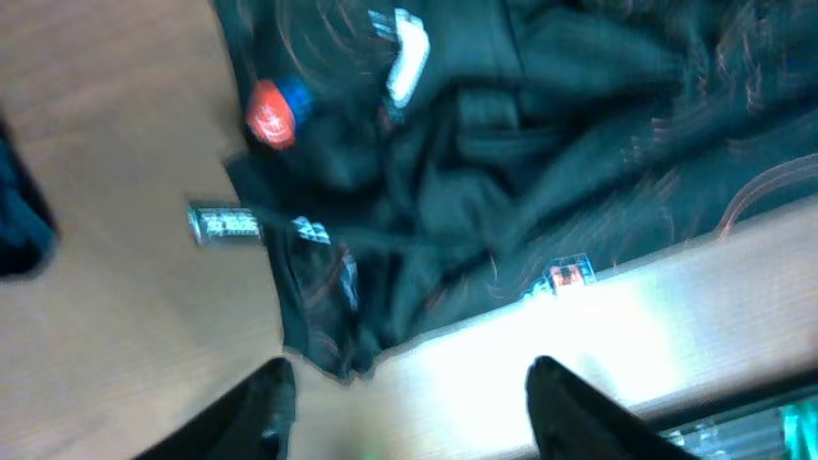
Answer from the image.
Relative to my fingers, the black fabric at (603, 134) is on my right.
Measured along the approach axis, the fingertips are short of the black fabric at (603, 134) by 0.158 m.
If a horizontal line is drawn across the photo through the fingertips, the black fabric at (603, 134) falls above it.
